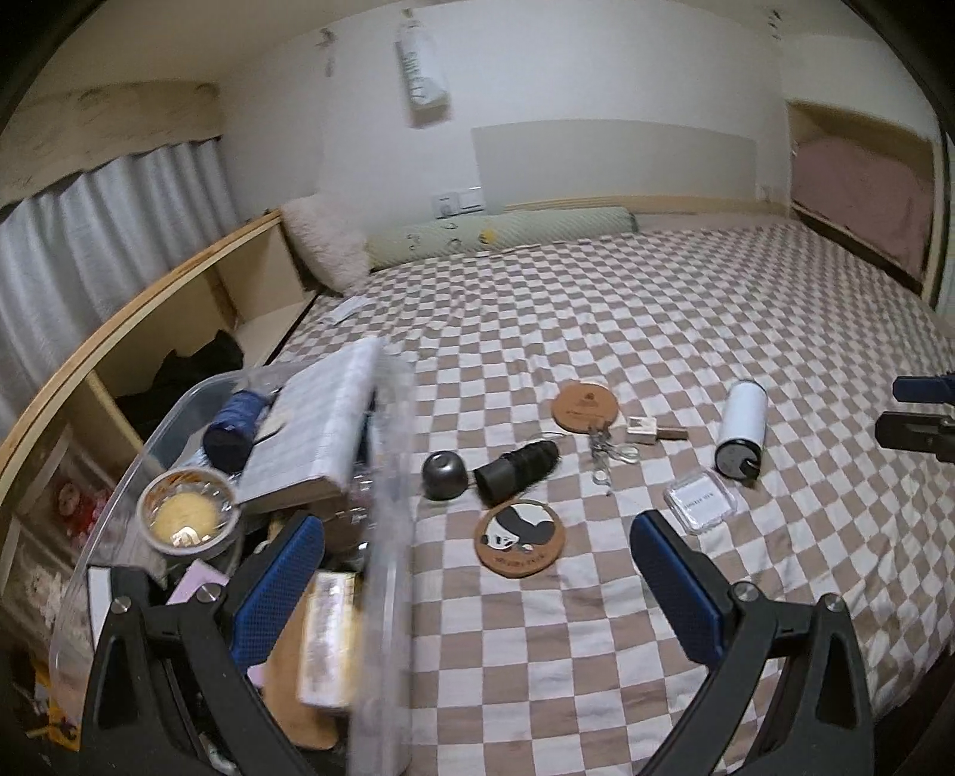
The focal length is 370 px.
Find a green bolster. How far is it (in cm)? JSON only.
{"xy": [502, 239], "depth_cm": 104.9}
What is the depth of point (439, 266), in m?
1.022
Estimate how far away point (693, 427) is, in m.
0.432
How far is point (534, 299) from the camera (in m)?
0.782
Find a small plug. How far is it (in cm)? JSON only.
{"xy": [651, 430], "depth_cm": 42.7}
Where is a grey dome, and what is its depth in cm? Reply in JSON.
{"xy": [443, 475], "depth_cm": 42.6}
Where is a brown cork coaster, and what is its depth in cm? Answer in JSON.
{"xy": [585, 406], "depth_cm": 50.5}
